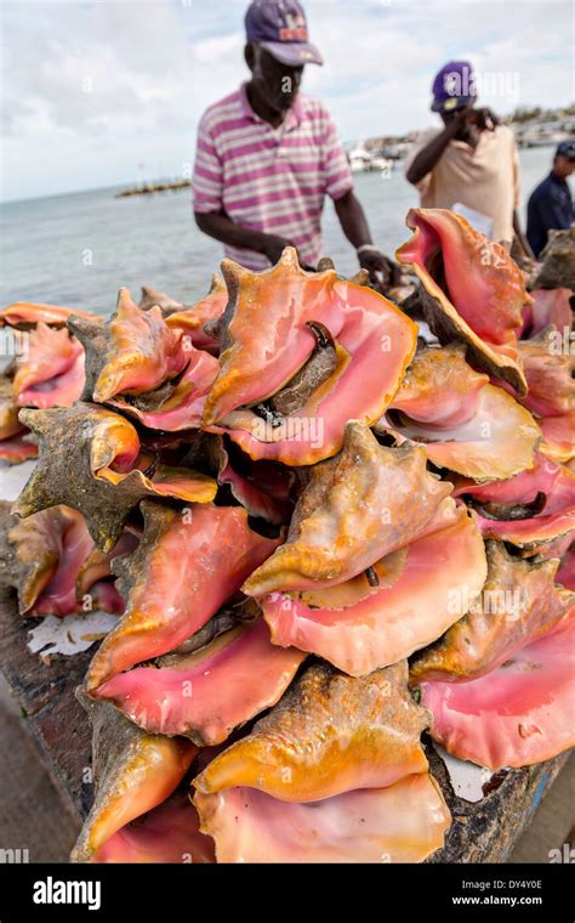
Prompt: Which has the larger distance to the camera, the man wearing purple cap at column 468, row 160 or the striped polo shirt? Answer in a sentence.
Response: From the camera's viewpoint, the farther of the man wearing purple cap at column 468, row 160 and the striped polo shirt is the man wearing purple cap.

Prompt: distance from camera to the spot at column 479, row 318? Answer in a sentence.
Response: The distance from the camera to the spot at column 479, row 318 is 1.58 m.

Prompt: Camera distance of the spot at column 405, row 741? Answer in a sentence.
Response: In this image, the depth of the spot at column 405, row 741 is roughly 1.30 m.

Prompt: What is the distance between the camera and the spot at column 149, row 756? Answer in a sentence.
Response: The estimated depth of the spot at column 149, row 756 from the camera is 1.26 m.

Prompt: Less than 2.4 m between the lens and the spot at column 192, row 519? (yes/no)
Response: yes

Prompt: What distance separates the striped polo shirt at column 269, row 171 from the man wearing purple cap at column 468, row 160? Answer in a sentence.
Response: distance from the striped polo shirt at column 269, row 171 to the man wearing purple cap at column 468, row 160 is roughly 0.90 m

